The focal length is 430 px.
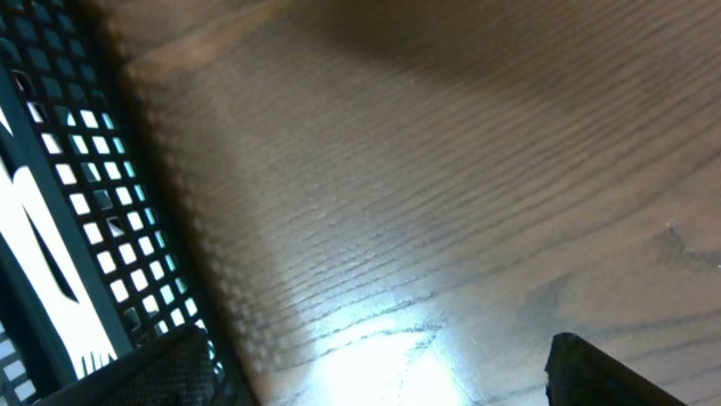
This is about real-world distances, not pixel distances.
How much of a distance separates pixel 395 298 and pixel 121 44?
7.69 inches

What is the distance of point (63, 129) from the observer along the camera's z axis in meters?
0.167

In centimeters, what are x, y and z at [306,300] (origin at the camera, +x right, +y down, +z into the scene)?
(-2.9, 5.3, 23.6)

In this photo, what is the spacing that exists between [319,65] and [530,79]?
0.343 ft

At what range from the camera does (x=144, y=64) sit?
227 mm

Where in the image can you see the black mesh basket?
[100,167]

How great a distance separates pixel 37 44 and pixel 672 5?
0.279m

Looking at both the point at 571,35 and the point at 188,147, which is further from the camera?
the point at 188,147

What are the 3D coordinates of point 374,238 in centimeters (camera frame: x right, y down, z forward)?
(0.8, 1.9, 22.8)

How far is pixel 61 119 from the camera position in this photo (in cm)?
16.9

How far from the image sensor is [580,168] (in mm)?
213

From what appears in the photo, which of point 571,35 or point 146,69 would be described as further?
point 146,69

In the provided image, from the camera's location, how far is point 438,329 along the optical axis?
23.1 cm

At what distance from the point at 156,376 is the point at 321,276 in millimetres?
157

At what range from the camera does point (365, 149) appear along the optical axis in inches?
8.74

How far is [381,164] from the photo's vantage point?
0.222 m

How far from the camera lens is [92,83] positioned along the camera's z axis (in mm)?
204
